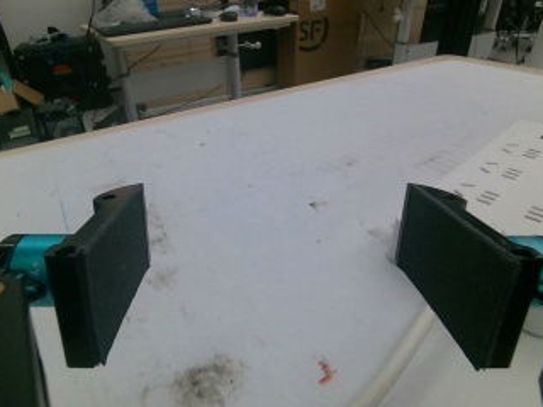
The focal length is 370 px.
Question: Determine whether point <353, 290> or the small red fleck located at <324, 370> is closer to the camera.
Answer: small red fleck located at <324, 370>

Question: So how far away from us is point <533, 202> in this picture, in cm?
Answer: 23.0

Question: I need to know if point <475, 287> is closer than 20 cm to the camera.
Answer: Yes.

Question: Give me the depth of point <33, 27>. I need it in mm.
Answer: 2332

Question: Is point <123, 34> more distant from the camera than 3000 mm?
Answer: No.

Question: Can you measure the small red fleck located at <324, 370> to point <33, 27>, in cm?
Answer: 298.2

